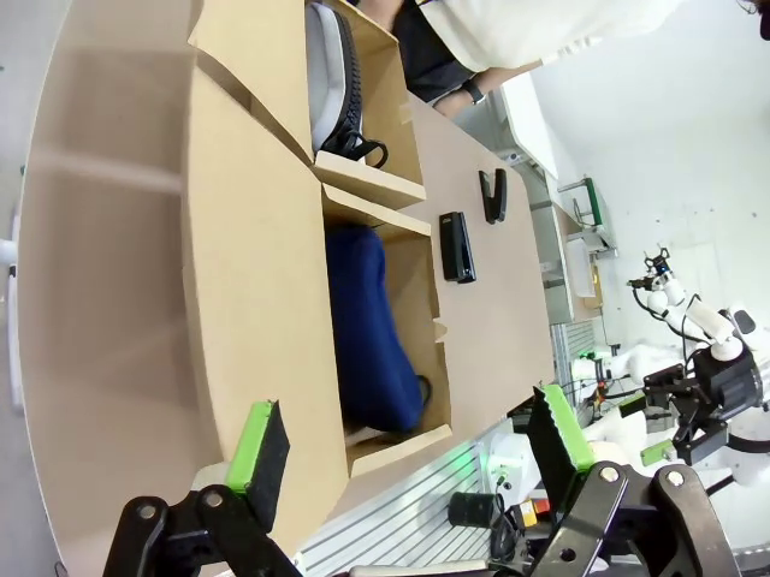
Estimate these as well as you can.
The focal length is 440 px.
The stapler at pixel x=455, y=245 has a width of 51 mm.
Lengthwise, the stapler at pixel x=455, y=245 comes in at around 120 mm.
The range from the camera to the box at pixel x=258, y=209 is 240 mm.
